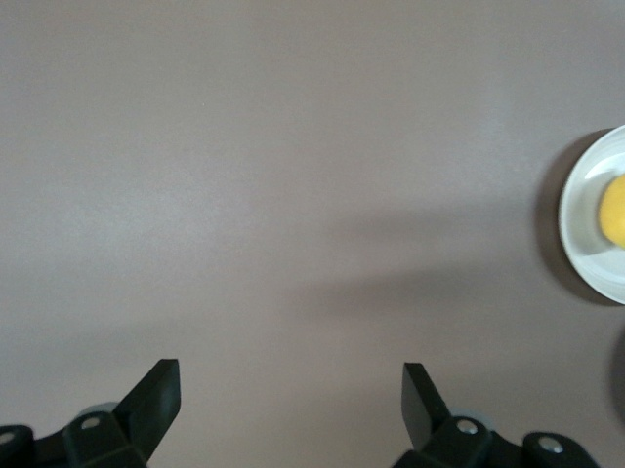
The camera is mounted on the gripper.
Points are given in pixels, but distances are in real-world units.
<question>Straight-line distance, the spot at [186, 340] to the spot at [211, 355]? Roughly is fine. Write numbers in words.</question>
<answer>three centimetres</answer>
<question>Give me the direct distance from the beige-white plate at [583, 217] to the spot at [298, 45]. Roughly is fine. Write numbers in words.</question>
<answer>thirty-five centimetres</answer>
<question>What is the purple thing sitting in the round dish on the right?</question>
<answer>The thing in the dish is actually yellow, not purple, and it looks smooth and rounded, though it's cut off by the edge of the photo.</answer>
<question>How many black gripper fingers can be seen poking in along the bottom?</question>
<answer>Two black gripper fingers can be seen along the bottom.</answer>
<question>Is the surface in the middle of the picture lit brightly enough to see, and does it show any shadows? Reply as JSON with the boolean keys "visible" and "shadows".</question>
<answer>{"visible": true, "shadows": true}</answer>
